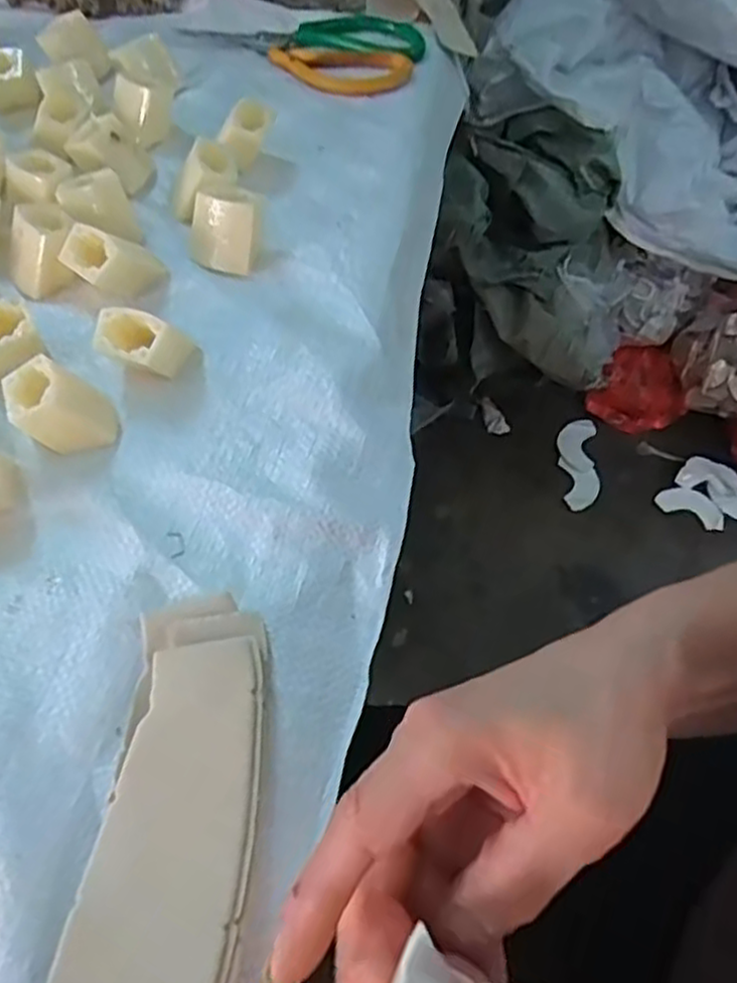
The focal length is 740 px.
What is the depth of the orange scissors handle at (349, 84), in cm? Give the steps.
Opposite edges: (268, 59), (414, 66)
Physical size ≈ 10.8 cm
Size in pixels = sqrt((414 - 268)^2 + (66 - 59)^2) = 146 px
Distance = focal length * physical size / size in pixels = 740 * 10.8 / 146 = 54.7 cm
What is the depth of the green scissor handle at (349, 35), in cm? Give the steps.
Opposite edges: (298, 26), (425, 44)
Physical size ≈ 10.0 cm
Size in pixels = sqrt((425 - 298)^2 + (44 - 26)^2) = 128 px
Distance = focal length * physical size / size in pixels = 740 * 10.0 / 128 = 57.8 cm
